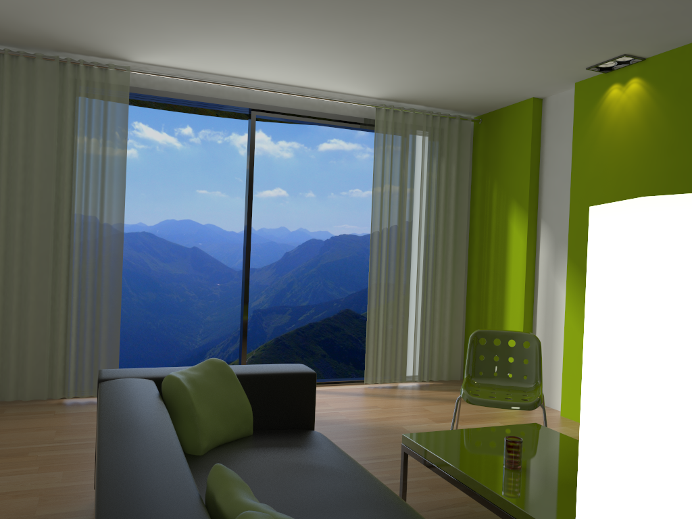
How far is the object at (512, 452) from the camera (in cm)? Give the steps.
Edge pixels: (513, 436), (512, 469)
True size ~ 14.1 cm
Size in pixels = sqrt((513 - 512)**2 + (469 - 436)**2) = 33 px
Focal length ~ 600 px
Distance = focal length * true size / size in pixels = 600 * 14.1 / 33 = 256.4 cm
